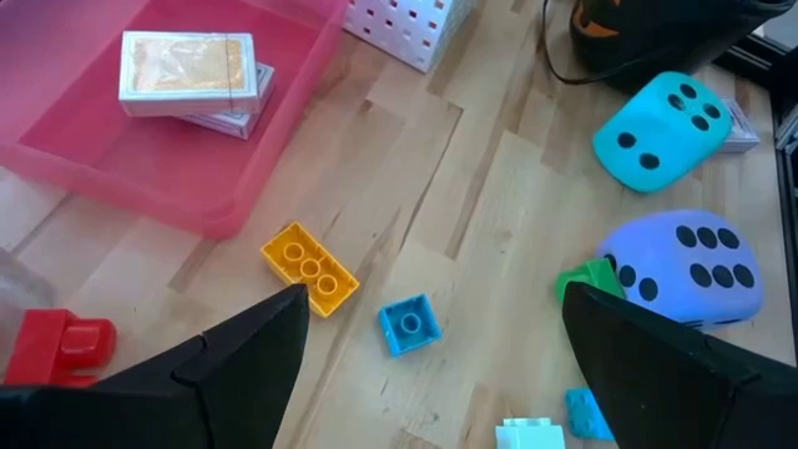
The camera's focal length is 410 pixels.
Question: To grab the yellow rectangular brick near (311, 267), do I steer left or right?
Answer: Confirmed: left.

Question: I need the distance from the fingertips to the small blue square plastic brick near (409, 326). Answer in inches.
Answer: It measures 6.9 inches.

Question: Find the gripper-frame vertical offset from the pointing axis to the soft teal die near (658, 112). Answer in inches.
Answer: That's 1.2 inches up, gripper frame.

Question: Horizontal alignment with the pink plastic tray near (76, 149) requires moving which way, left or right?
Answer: For the pink plastic tray near (76, 149), it's left.

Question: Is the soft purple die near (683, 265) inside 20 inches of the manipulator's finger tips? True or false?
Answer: True.

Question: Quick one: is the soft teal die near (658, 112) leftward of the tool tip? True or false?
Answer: False.

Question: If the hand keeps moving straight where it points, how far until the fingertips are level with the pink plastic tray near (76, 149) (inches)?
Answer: About 7.7 inches.

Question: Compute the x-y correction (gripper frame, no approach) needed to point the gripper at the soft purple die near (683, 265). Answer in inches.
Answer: Go 7.1 inches right and 2.4 inches down.

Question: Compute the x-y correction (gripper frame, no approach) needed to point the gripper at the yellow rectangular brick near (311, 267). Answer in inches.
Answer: Move 2.9 inches left and 2.6 inches down.

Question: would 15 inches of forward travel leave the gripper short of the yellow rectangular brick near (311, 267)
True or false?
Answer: False.

